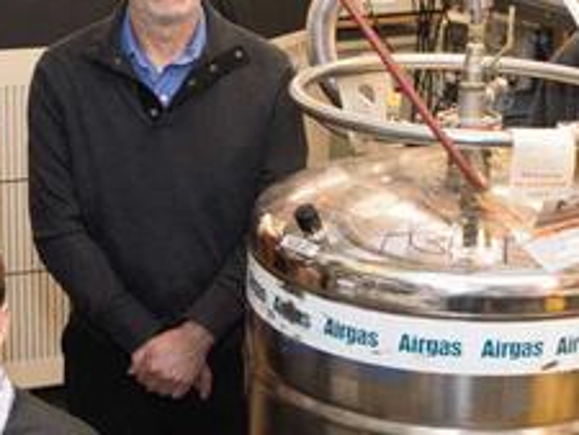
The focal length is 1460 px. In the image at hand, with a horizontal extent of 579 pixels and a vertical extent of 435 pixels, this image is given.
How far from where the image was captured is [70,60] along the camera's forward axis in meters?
1.94

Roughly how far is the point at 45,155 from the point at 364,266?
730 mm

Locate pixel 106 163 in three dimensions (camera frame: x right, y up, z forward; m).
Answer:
(-0.24, 0.07, 1.93)

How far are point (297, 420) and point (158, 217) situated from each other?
0.55 metres

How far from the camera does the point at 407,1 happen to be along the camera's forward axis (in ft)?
11.7

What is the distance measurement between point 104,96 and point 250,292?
0.51 meters

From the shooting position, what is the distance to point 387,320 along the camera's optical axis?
4.39 ft

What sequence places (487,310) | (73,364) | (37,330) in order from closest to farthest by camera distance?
(487,310)
(73,364)
(37,330)

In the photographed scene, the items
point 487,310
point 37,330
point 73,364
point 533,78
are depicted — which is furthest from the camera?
point 37,330

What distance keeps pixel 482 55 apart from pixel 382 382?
356 millimetres

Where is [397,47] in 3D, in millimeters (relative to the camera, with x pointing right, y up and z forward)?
(268, 422, 3605)

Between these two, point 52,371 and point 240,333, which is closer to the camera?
point 240,333

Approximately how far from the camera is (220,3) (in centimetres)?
292

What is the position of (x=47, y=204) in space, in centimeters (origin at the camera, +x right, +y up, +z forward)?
(-33, 2, 196)

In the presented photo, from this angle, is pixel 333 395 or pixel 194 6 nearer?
pixel 333 395

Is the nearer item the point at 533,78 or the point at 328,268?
the point at 328,268

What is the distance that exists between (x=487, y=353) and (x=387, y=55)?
0.96 ft

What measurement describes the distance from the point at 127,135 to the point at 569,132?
2.51 feet

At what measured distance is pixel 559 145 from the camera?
1299 millimetres

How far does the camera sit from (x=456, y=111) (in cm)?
152

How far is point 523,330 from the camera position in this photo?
1325mm

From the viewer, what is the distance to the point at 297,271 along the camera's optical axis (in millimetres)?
1400

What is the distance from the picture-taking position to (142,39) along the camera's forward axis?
1.91 m
